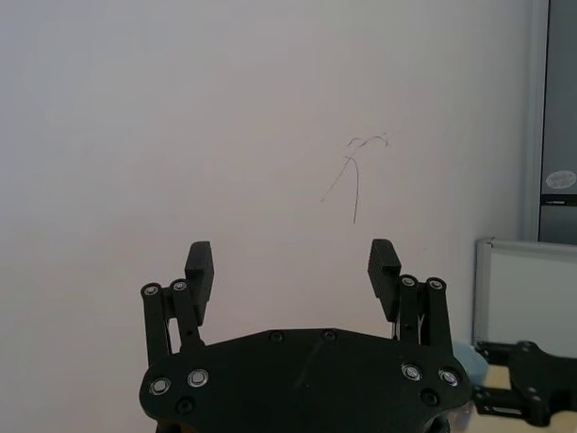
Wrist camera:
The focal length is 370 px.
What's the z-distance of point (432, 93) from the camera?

~0.657m

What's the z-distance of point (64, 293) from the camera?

~0.312m

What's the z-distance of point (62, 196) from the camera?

~0.303m

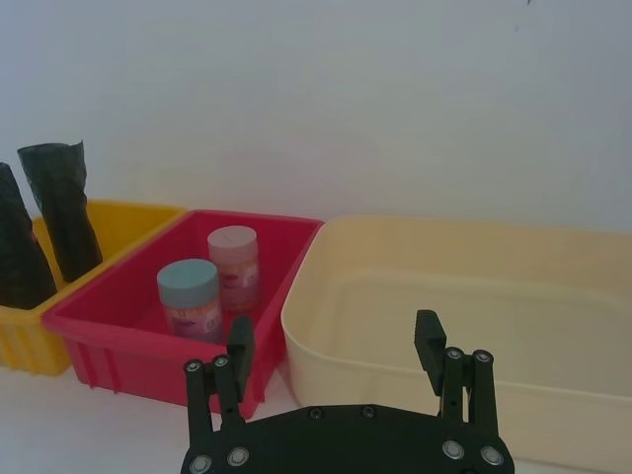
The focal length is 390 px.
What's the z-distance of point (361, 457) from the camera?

~0.098m

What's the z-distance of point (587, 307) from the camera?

~0.392m

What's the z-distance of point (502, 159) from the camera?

~0.431m

